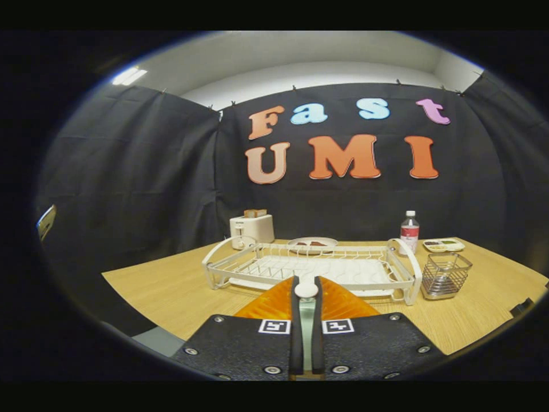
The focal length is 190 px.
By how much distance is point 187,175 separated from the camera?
1.022 m

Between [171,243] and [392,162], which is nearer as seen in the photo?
[392,162]

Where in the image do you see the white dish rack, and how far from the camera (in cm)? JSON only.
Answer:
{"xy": [312, 269], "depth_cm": 47.6}

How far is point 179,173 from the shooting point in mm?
978

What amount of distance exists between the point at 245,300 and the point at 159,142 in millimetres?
991

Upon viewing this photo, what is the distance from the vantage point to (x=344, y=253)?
0.597 meters

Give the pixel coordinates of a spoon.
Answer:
[306, 312]

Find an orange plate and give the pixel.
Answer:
(273, 304)

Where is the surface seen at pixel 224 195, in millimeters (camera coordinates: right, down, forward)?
(-317, -73, 1153)

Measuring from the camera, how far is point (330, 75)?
2.941 feet

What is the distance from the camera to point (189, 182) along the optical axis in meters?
1.039

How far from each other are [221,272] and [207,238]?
0.778 meters

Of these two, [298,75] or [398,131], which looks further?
[298,75]

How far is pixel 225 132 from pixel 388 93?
105.9 cm

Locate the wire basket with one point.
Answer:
(446, 274)

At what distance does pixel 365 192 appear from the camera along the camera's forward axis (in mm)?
781

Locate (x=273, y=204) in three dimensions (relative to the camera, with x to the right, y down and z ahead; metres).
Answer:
(-0.006, -0.009, 1.001)

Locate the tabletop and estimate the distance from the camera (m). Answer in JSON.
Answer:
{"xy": [159, 285], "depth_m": 0.379}

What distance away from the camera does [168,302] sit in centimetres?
30.0

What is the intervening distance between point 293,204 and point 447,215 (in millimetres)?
783

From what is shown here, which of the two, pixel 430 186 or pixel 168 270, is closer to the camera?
pixel 168 270

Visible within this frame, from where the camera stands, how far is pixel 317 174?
88.8cm
